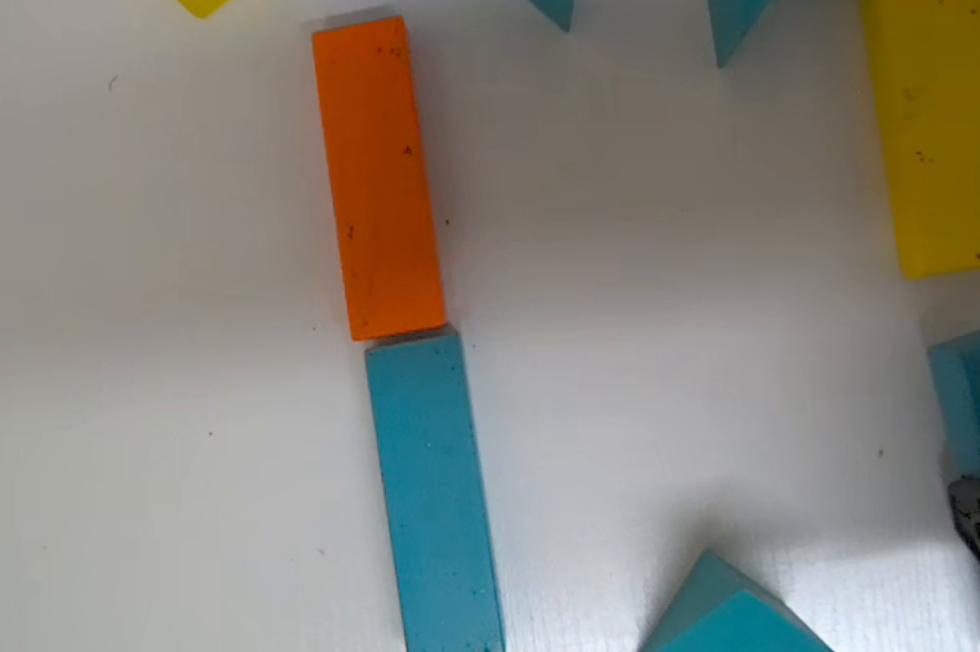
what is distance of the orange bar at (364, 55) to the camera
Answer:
250 millimeters
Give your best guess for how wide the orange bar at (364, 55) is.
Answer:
29 millimeters
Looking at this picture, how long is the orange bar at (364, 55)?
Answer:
88 millimeters
